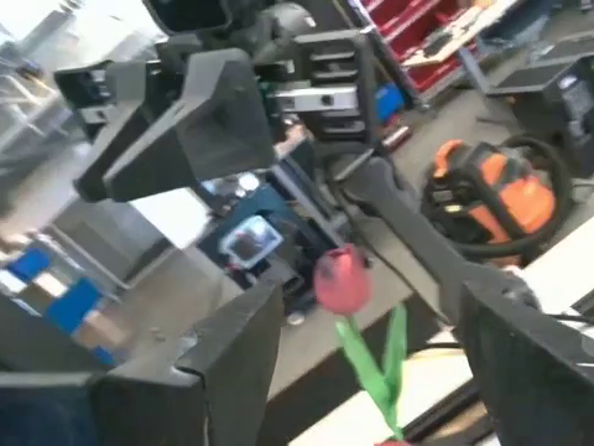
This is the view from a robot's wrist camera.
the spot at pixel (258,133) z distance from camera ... 18.6 cm
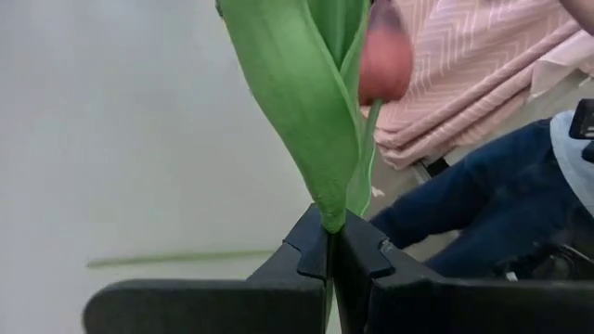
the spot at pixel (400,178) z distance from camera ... 205.6 cm
